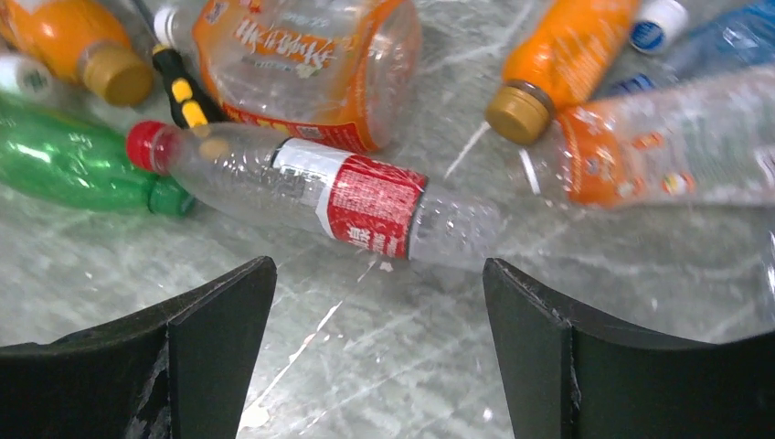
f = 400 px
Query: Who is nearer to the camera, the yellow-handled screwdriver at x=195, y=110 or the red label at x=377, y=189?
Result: The red label
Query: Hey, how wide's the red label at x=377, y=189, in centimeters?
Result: 4.5 cm
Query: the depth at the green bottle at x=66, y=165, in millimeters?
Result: 247 mm
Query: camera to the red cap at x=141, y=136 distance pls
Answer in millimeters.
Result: 237 mm
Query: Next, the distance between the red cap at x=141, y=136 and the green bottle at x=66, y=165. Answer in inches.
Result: 2.2 in
